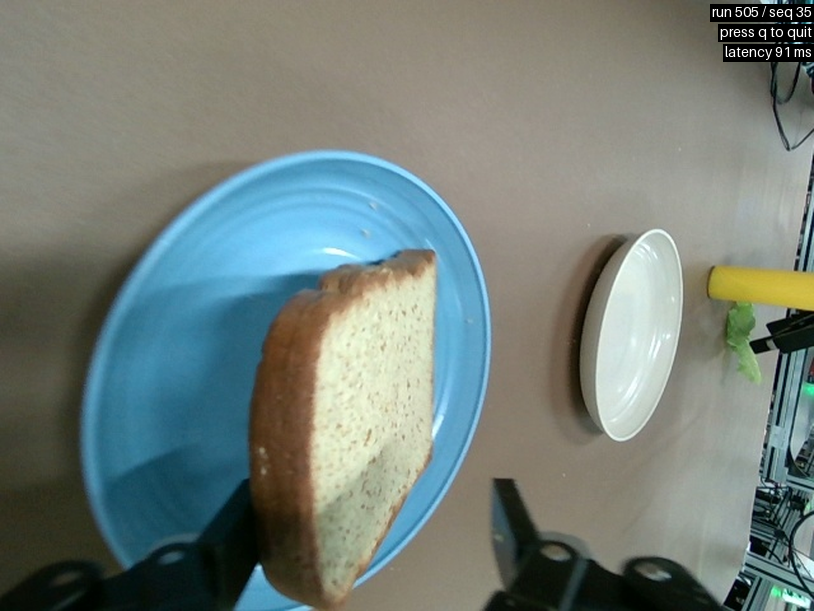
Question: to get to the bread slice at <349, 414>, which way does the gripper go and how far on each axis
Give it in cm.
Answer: Left by 0.7 centimeters / up by 3.6 centimeters / back by 2.6 centimeters

